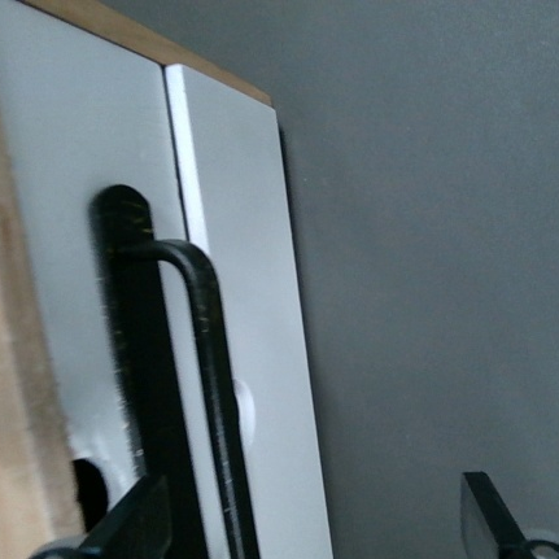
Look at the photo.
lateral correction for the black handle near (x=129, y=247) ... left 7 centimeters
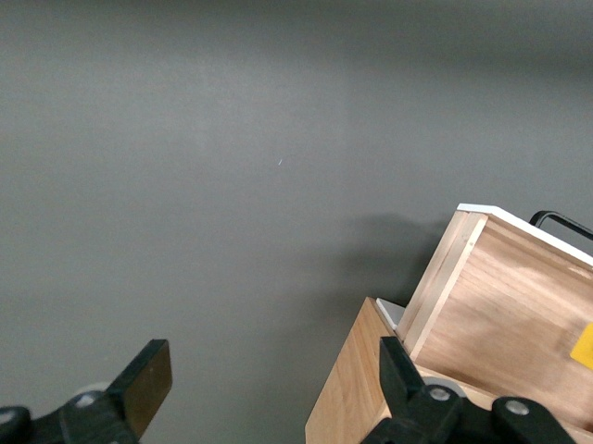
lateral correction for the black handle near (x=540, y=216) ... right 29 centimeters
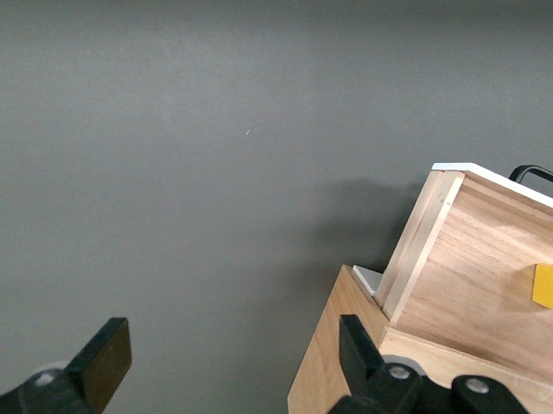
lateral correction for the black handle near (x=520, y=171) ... right 30 centimeters
